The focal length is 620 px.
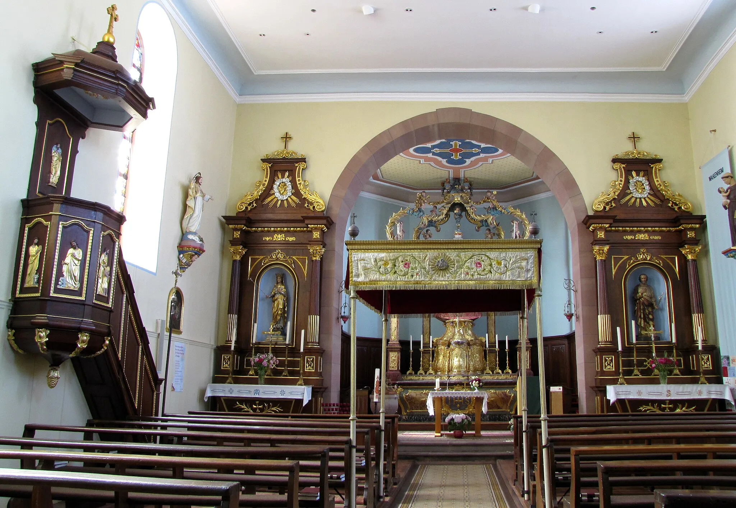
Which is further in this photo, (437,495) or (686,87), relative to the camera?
(686,87)

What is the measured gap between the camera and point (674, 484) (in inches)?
140

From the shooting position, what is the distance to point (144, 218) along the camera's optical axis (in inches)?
332

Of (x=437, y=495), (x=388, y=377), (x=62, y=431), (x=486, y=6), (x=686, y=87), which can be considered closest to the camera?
(x=62, y=431)

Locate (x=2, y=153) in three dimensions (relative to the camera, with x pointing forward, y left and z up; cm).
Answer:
(555, 328, 90)

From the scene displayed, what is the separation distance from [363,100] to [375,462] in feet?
24.8

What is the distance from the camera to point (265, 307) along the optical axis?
10828 mm

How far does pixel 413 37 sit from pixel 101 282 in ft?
22.1

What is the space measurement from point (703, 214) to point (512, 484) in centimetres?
631

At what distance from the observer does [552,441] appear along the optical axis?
15.4 ft

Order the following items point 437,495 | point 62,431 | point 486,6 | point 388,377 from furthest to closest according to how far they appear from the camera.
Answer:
1. point 388,377
2. point 486,6
3. point 437,495
4. point 62,431

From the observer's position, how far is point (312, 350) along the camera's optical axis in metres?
10.3

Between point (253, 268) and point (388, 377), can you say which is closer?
point (253, 268)

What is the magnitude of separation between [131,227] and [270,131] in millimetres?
4166

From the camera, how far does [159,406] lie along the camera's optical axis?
7.69m

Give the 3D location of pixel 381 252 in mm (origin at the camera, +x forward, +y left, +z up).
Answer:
(5395, -114, 17)

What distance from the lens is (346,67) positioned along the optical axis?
1123cm

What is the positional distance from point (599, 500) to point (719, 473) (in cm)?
156

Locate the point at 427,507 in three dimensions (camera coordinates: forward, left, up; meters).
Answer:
(5.88, -0.56, -2.41)

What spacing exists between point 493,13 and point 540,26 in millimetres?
860

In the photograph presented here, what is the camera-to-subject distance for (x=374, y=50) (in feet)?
34.9

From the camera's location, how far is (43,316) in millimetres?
5285
